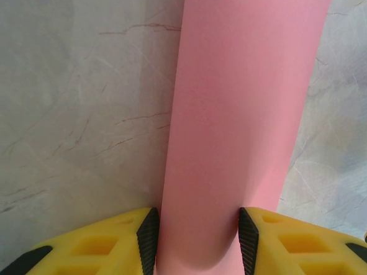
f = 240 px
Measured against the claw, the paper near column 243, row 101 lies right.
